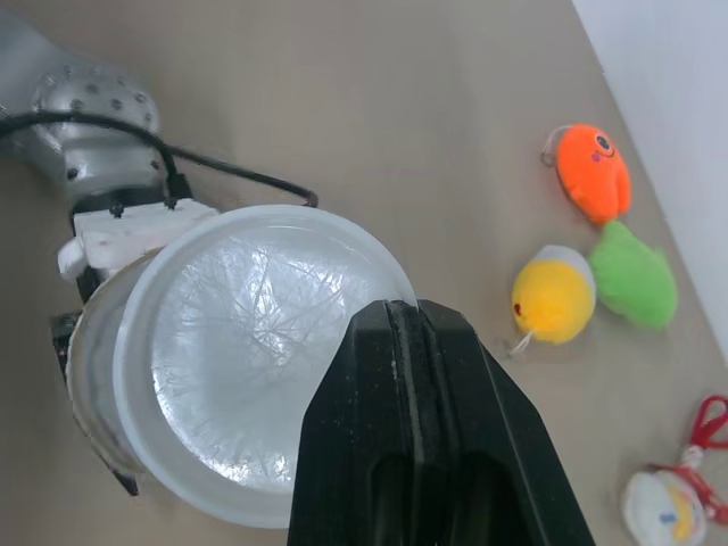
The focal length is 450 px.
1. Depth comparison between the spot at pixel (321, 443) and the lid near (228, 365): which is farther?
lid near (228, 365)
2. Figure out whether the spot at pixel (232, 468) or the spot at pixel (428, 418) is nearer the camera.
spot at pixel (428, 418)
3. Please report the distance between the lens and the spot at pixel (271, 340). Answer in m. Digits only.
0.109
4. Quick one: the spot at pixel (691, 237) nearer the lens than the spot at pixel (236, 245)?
No.
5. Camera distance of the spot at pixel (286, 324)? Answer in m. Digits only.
0.109
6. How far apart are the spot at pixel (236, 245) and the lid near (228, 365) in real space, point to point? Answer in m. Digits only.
0.029
